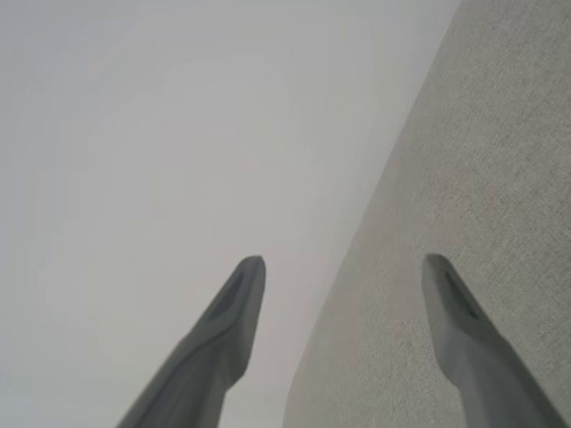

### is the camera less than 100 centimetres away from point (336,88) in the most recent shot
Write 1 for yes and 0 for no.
1

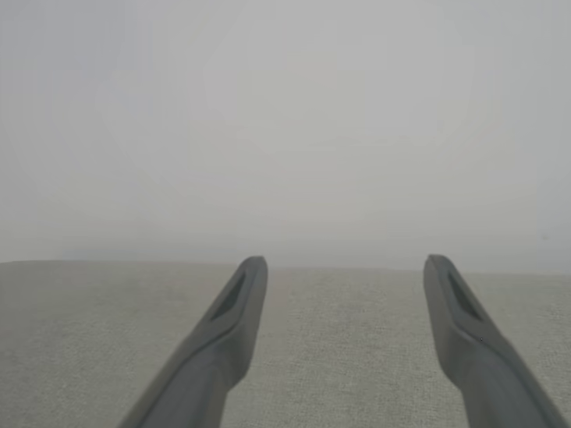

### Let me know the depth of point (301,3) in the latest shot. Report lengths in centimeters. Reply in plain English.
44.7 centimetres.

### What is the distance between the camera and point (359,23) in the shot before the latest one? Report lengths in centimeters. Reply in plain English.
I'd say 50.1 centimetres.

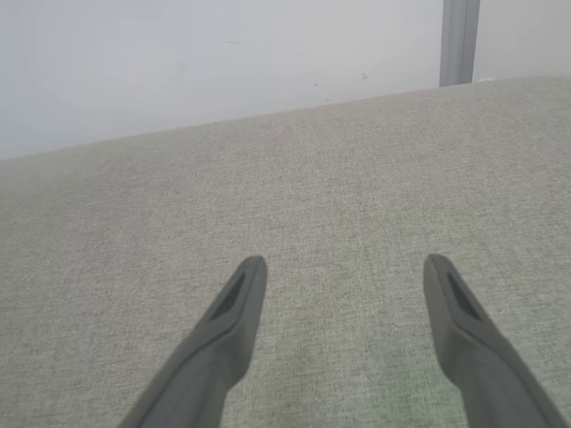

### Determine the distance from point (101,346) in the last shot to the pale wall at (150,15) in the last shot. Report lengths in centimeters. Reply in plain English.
Just about 39.7 centimetres.

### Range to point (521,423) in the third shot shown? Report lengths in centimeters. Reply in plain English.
Estimated at 6.0 centimetres.

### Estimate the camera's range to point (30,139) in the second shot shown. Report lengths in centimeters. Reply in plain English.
Roughly 66.6 centimetres from the viewpoint.

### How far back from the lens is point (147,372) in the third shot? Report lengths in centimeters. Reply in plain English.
It's 17.5 centimetres away.

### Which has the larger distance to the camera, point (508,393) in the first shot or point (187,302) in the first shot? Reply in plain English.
Point (187,302) in the first shot is further.

